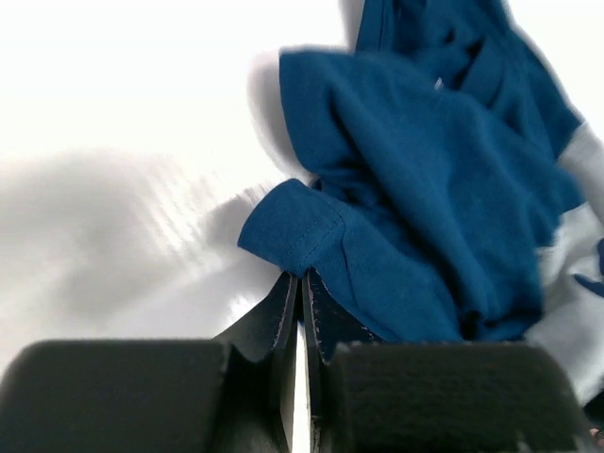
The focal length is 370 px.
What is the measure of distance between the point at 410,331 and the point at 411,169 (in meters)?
0.077

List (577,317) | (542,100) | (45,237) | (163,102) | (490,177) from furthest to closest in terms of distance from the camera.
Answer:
(542,100) → (577,317) → (490,177) → (163,102) → (45,237)

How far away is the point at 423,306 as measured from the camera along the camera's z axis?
17.8cm

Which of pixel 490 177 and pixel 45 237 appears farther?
pixel 490 177

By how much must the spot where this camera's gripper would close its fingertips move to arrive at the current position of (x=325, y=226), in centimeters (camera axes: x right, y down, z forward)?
(1.1, -1.9, 0.9)

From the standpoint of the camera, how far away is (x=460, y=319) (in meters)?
0.198

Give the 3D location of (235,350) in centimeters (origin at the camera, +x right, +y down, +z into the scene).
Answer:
(-0.7, 1.1, 3.6)

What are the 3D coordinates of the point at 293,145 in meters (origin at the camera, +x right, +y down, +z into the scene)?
(-0.005, -0.041, 0.176)

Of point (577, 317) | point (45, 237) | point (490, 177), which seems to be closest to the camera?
point (45, 237)

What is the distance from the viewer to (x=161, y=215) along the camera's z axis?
162 mm

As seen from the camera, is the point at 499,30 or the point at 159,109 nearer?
the point at 159,109

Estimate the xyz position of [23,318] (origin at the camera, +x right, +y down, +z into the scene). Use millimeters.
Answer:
(-107, 33, 140)

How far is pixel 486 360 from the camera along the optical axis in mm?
33

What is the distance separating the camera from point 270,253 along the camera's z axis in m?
0.154

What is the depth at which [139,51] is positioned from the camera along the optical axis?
0.159 m

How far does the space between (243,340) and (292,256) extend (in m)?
0.076

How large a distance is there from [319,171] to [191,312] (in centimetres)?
8.9

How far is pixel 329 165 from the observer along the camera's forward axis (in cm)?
17.9

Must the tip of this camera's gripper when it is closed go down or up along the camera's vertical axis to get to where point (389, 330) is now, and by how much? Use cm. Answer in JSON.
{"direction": "down", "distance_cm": 3.0}

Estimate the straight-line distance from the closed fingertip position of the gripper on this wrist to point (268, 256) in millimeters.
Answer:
15

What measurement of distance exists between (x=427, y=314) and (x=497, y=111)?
12.9 centimetres

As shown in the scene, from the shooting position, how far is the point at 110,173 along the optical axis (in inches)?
6.04

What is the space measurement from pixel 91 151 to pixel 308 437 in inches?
5.46

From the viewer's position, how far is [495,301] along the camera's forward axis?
20.1 centimetres

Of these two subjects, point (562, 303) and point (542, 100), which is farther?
point (542, 100)

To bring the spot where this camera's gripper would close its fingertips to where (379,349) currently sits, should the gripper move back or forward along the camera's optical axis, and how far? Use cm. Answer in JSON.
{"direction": "back", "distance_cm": 11.6}
